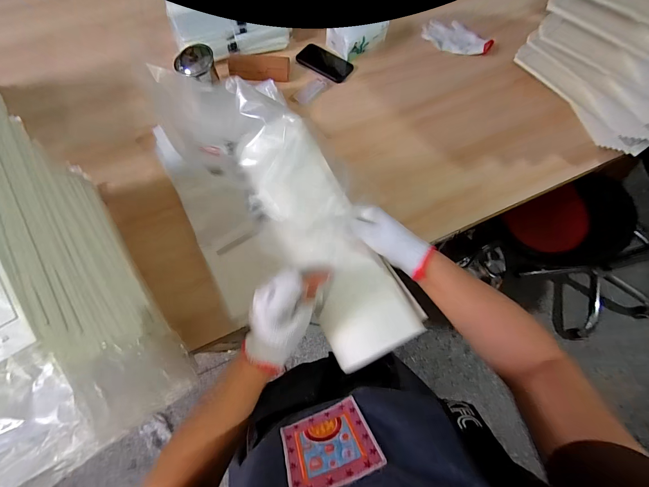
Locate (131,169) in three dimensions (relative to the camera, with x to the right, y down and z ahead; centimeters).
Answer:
(-44.7, -17.2, 68.1)

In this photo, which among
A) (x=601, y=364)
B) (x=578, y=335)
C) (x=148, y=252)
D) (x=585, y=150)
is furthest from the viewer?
(x=601, y=364)

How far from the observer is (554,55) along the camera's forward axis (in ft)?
2.22

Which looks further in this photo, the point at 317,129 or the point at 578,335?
the point at 578,335

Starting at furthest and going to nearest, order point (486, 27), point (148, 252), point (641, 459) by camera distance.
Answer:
point (486, 27) → point (148, 252) → point (641, 459)

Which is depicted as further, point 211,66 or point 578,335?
point 578,335

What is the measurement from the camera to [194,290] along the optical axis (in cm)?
60.9

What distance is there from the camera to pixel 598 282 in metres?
1.31

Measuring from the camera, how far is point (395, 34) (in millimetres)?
831

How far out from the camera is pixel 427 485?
0.22m

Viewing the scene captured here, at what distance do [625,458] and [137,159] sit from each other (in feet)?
2.93

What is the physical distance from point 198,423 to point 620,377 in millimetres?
2059

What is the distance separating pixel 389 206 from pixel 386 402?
0.44 m

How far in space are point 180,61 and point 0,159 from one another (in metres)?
0.47

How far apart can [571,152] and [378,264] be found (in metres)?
0.63

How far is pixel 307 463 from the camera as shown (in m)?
0.26

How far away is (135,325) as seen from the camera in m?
0.41

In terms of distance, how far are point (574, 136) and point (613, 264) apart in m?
0.93

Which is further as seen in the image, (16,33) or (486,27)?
(486,27)

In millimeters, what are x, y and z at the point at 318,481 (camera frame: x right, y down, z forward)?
(-4, 194, 239)

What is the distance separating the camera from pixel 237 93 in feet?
1.35

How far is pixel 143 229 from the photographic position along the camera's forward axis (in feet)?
2.10

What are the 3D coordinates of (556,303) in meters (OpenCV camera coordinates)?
(1.133, 0.291, 1.432)
